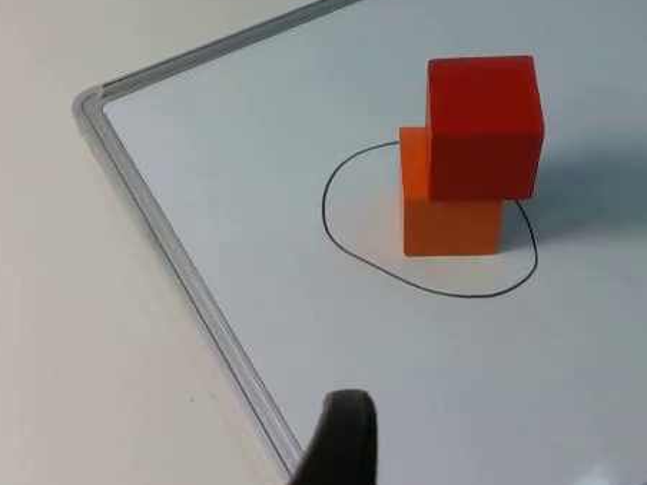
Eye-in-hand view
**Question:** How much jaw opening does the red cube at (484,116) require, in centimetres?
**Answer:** 5.1 centimeters or so.

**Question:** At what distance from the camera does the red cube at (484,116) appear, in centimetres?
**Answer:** It's about 39.6 centimeters away.

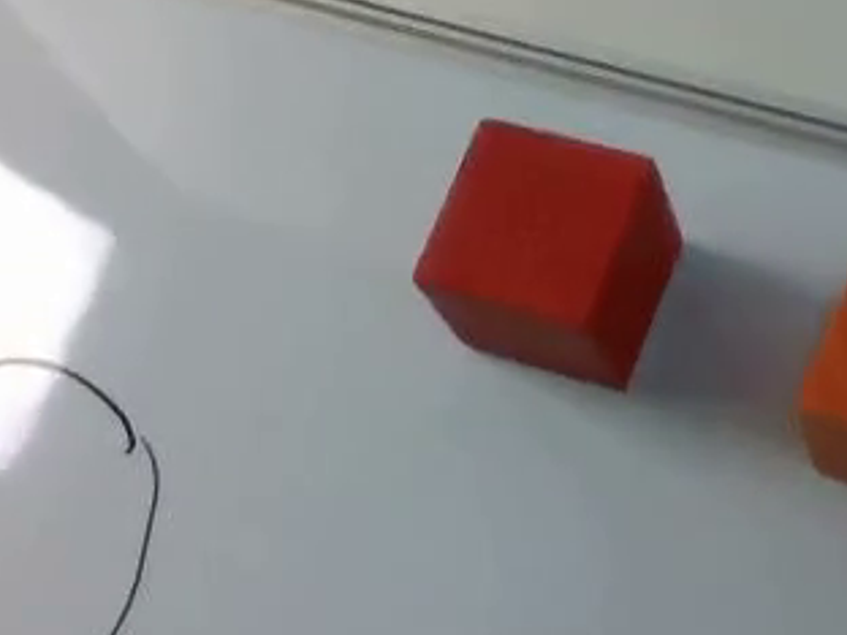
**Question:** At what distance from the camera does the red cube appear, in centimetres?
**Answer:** It's about 41.4 centimeters away.

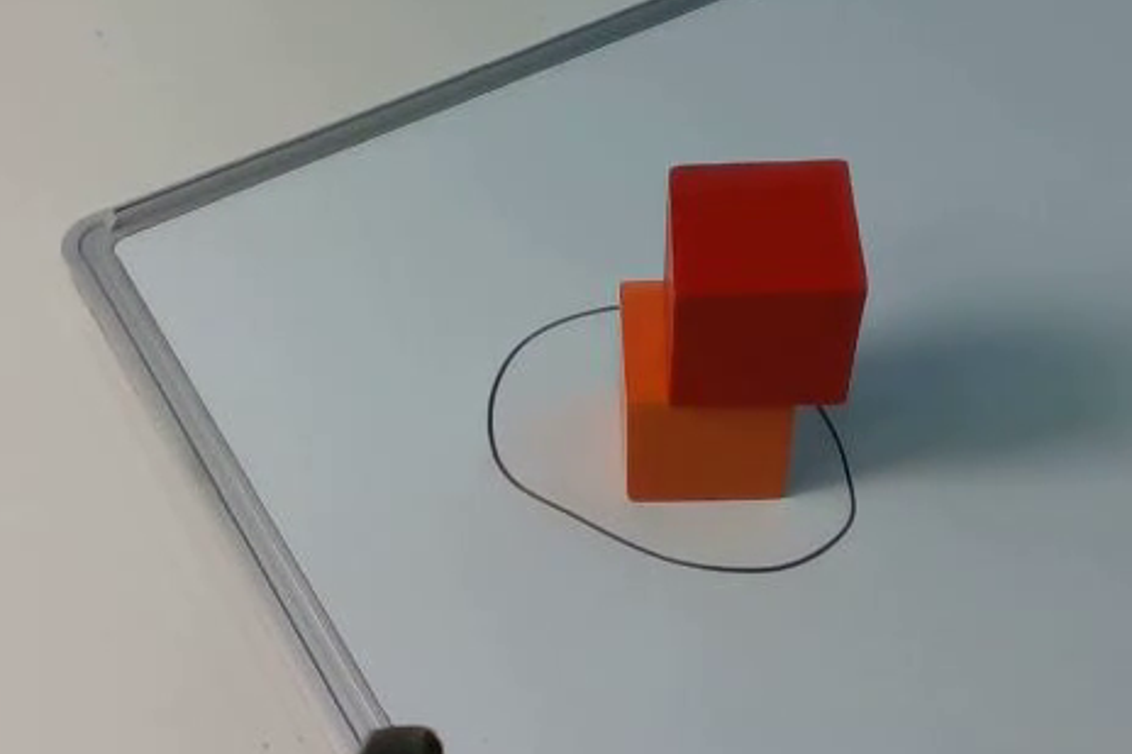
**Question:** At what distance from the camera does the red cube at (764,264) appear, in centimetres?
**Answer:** It's about 39.6 centimeters away.

